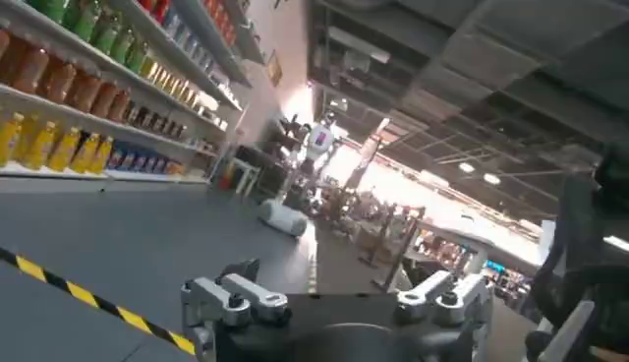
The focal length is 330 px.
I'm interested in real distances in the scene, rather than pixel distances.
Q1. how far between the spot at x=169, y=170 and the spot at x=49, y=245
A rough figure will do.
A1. 1.9 m

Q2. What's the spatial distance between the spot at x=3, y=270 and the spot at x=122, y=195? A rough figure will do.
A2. 1.4 m

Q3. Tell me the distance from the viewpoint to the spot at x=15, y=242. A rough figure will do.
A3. 1.1 m

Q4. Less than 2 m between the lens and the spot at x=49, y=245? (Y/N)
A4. Y

